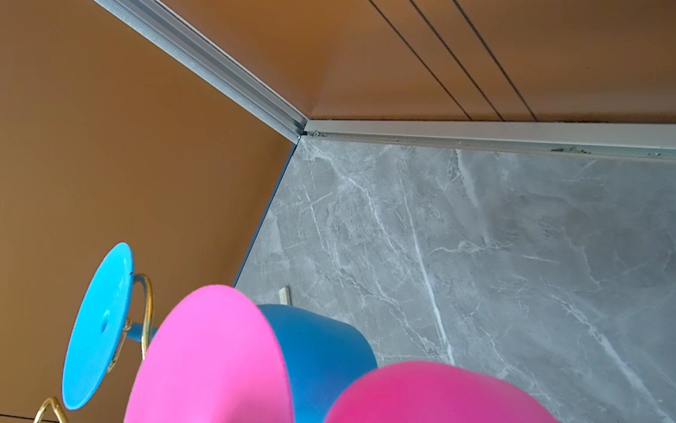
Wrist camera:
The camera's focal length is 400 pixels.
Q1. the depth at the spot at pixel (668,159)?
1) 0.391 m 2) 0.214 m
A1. 1

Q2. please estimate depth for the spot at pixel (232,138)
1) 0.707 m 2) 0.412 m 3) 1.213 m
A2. 1

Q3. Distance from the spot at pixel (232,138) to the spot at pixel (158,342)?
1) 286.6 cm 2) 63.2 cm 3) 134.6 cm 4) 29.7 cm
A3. 2

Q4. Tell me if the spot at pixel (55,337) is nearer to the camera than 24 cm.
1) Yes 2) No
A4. 2

